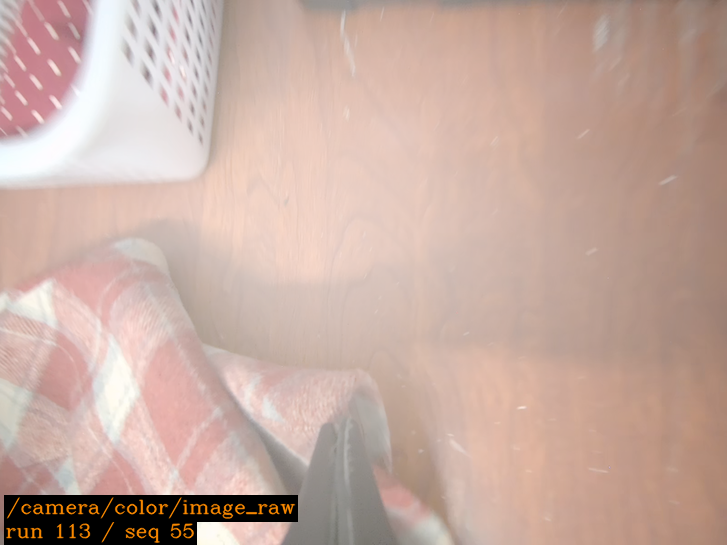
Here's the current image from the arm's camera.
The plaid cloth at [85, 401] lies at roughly 196 mm from the camera.
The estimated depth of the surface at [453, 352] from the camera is 170 mm.
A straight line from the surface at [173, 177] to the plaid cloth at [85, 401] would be 154 mm long.
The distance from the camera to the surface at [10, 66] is 165 mm.
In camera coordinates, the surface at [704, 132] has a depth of 162 mm.
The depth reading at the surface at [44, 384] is 206 mm.
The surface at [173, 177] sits 192 mm from the camera.
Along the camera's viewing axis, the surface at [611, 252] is 164 mm out.
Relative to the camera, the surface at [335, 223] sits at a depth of 188 mm.
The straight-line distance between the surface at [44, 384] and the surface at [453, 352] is 284 mm.
